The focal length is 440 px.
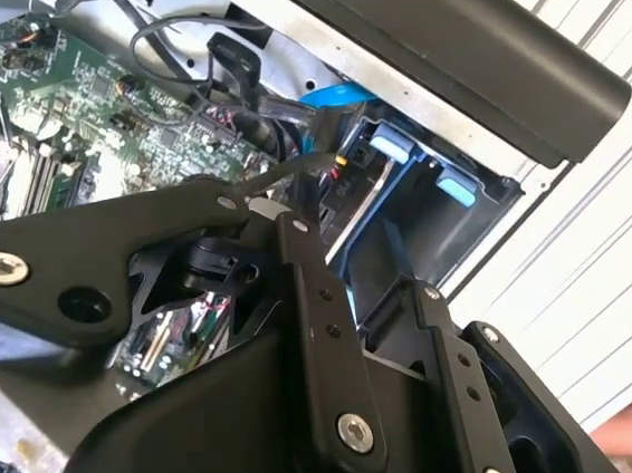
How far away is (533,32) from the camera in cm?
14.5

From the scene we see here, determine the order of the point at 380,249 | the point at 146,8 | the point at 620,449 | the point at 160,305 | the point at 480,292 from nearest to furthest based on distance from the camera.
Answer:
the point at 160,305
the point at 380,249
the point at 146,8
the point at 480,292
the point at 620,449

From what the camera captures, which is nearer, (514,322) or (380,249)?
(380,249)

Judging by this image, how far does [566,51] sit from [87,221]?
155 millimetres

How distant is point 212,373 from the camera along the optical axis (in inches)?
2.86

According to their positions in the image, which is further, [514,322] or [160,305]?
[514,322]

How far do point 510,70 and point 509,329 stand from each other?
0.283 meters

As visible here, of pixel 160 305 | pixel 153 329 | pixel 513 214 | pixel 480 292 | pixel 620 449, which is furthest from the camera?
pixel 620 449

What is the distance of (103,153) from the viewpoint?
351 millimetres

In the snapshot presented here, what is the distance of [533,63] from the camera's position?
0.146m

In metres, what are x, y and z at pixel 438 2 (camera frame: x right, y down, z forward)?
(0.040, -0.076, 0.142)

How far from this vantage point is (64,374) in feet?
0.217

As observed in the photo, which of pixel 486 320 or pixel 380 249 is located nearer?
pixel 380 249

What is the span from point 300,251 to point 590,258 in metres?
0.311

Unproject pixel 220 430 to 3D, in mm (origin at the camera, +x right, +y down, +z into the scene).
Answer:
(-14, 28, 65)

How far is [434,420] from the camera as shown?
3.23 inches

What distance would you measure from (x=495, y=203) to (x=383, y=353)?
0.095 metres

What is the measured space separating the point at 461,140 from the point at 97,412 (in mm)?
140

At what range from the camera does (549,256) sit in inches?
13.36

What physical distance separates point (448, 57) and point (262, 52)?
0.365 ft

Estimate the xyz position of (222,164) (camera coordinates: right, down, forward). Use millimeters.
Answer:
(-71, -55, 340)

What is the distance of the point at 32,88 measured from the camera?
338mm

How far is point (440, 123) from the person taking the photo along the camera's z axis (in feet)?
0.516
